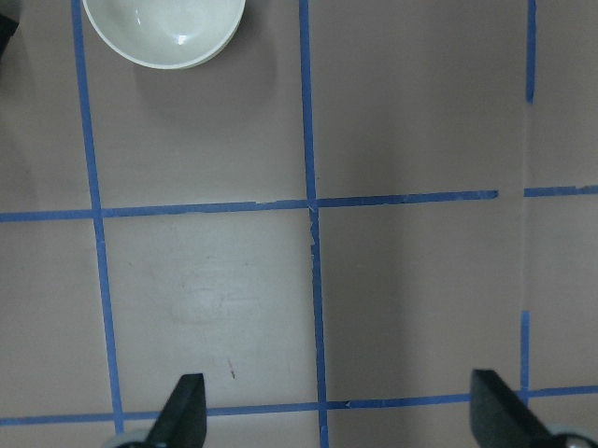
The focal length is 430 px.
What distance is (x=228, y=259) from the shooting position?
0.456 meters

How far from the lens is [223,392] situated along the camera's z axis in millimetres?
470

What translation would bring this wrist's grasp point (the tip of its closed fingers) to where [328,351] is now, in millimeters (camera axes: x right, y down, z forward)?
(17, 78, 307)

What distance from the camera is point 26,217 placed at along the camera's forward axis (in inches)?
17.65

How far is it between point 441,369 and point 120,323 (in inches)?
13.73

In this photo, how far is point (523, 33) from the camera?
1.420 ft

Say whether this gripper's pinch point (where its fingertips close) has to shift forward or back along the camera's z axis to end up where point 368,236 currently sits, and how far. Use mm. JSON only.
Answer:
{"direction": "forward", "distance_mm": 294}

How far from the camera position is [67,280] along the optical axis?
1.498 ft

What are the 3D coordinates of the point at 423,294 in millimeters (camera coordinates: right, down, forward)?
(130, 73, 461)

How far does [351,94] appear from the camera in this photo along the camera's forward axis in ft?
1.442

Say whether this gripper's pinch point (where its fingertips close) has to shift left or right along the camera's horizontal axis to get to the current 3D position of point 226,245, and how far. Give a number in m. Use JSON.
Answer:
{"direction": "left", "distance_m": 0.091}

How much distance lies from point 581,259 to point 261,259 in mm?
339

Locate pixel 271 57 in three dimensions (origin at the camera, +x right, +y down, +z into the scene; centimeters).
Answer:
(-3.0, -16.9, 43.4)

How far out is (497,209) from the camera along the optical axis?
1.481 ft

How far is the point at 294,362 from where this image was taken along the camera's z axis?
468 mm

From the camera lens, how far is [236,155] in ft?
1.459

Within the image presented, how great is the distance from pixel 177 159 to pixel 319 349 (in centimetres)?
25.0

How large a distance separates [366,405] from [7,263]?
1.349ft

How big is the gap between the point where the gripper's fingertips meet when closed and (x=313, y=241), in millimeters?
297

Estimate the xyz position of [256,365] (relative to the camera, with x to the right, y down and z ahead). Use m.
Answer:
(-0.049, 0.151, 0.468)

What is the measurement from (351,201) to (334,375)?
0.624 feet

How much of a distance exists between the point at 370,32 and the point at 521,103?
0.170 metres
